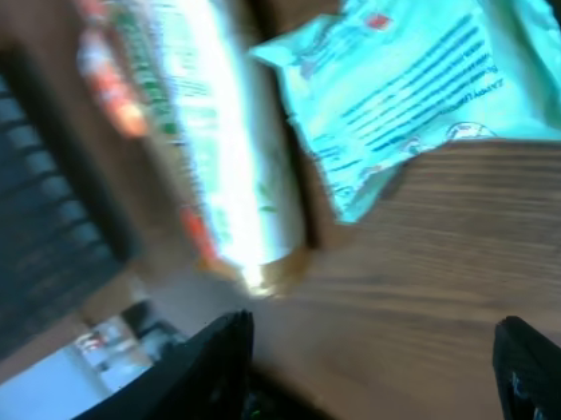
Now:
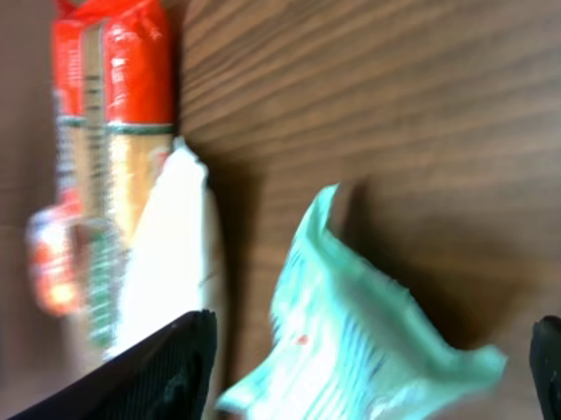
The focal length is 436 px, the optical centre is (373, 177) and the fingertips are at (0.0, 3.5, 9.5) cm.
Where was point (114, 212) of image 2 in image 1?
out of view
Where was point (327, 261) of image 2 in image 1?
out of view
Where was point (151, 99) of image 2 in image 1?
out of view
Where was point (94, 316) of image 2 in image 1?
[156, 110]
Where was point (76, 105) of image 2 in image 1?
out of view
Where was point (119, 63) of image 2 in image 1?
out of view
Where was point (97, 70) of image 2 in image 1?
out of view
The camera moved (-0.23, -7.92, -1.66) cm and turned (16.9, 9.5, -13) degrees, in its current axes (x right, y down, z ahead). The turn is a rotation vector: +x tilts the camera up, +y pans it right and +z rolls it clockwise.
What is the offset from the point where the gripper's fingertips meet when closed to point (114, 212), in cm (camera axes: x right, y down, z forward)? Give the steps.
Match in image 1: out of view, so can't triangulate
Depth by eye ≈ 22.3 cm
Right of the camera ≈ -13.4 cm
Down from the camera ≈ 1.8 cm
Offset = (right, down, depth) - fingertips = (-13.4, 1.8, 22.3) - (0.0, 3.5, 9.5) = (-13.4, -1.7, 12.8) cm
Is that point where the fingertips would close? no
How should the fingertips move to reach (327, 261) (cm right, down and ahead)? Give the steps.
Match in image 1: out of view, so can't triangulate
Depth by eye ≈ 13.3 cm
Right of the camera = (x - centre x) · depth / focal length = (327 - 373) · 13.3 / 436 = -1.4 cm
Down from the camera = (y - centre y) · depth / focal length = (261 - 177) · 13.3 / 436 = 2.6 cm
Offset = (right, down, depth) - fingertips = (-1.4, 2.6, 13.3) - (0.0, 3.5, 9.5) = (-1.4, -0.9, 3.8) cm
Is that point where the fingertips would close? no
